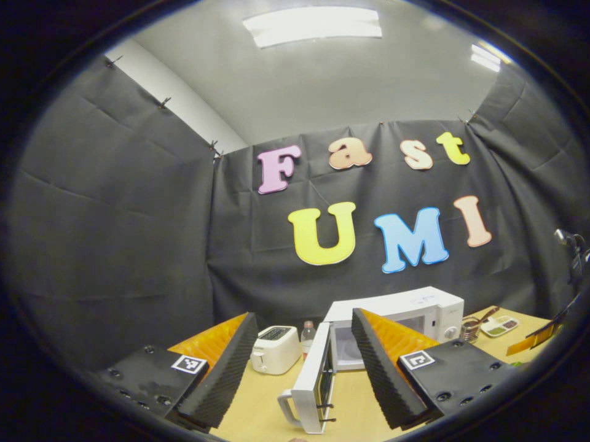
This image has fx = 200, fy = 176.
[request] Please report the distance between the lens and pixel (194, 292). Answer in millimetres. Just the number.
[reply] 856
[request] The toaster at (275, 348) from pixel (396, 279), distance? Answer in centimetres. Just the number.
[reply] 64.0
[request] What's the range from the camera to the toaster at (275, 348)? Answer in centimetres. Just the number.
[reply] 52.4
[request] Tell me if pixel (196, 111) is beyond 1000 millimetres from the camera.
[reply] yes
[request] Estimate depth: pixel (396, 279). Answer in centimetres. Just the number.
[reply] 80.4
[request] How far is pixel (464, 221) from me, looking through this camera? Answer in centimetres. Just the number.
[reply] 76.6
